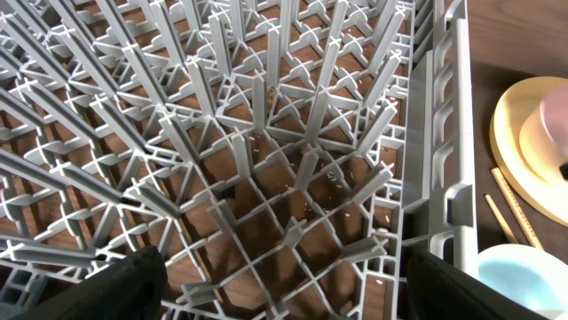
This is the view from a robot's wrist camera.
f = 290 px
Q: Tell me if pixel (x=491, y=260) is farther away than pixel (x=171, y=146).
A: Nope
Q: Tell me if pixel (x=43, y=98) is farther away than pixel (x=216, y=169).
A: Nope
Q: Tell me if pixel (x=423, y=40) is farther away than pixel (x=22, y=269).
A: Yep
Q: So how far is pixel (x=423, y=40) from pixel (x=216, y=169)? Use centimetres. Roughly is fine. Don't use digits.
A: Twenty-seven centimetres
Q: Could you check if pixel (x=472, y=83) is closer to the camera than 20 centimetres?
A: Nope
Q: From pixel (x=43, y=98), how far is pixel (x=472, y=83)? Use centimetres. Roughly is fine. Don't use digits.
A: Forty-four centimetres
